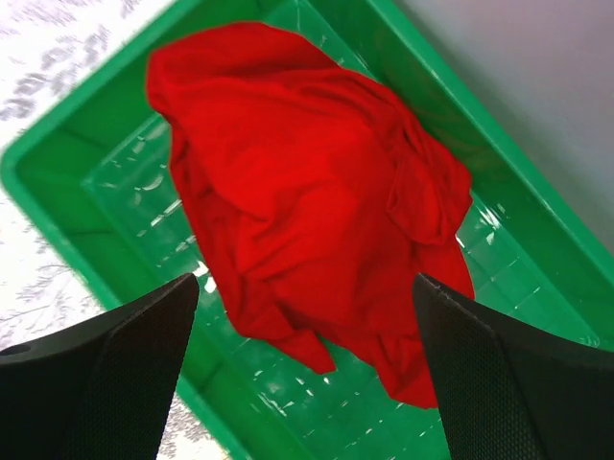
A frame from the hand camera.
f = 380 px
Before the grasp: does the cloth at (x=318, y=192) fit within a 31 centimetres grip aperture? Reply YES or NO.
YES.

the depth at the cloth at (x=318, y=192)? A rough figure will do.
Roughly 20 centimetres from the viewpoint.

